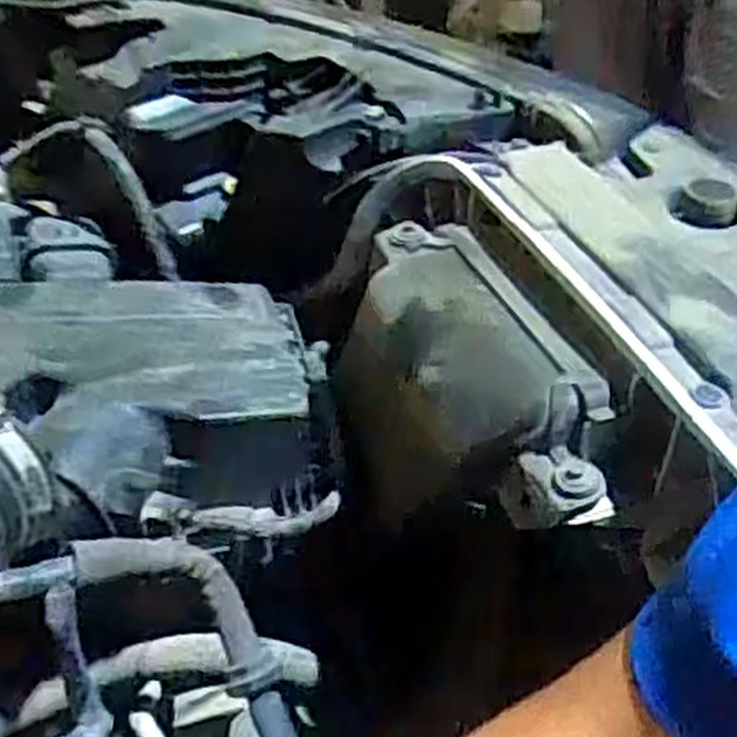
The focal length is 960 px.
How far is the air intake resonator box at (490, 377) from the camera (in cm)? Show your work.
Edges: (399, 223), (399, 532)
Physical size ≈ 17.5 cm
Size in pixels = 532 − 223 = 309 px
Depth = focal length × physical size / size in pixels = 960 × 17.5 / 309 = 54.4 cm
